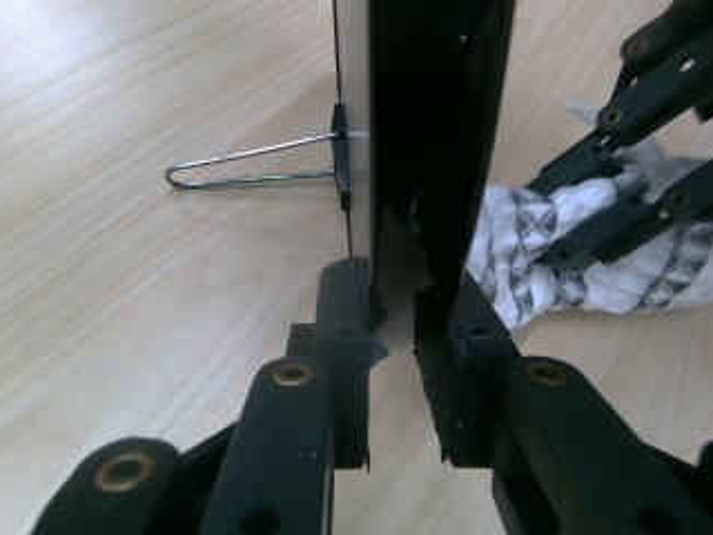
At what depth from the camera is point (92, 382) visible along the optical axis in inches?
6.16

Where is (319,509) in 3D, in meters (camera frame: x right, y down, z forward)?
(-0.004, 0.025, 0.050)

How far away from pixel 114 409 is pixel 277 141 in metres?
0.128

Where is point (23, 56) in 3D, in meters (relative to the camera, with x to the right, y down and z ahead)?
(-0.151, -0.096, 0.212)

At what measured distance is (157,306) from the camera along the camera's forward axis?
0.172m

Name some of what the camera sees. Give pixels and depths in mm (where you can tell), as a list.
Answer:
- wire stand [252, 168]
- panel [440, 114]: 53 mm

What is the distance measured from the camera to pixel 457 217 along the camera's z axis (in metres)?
0.063

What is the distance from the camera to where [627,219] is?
0.152m

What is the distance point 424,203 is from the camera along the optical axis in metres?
0.062

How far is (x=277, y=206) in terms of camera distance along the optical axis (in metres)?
0.201

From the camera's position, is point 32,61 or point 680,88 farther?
point 32,61

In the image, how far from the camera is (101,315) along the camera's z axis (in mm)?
167

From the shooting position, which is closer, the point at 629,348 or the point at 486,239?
the point at 486,239

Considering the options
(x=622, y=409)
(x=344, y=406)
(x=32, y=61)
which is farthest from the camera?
(x=32, y=61)

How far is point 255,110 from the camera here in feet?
0.729

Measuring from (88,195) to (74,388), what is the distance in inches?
3.05

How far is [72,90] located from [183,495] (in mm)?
211
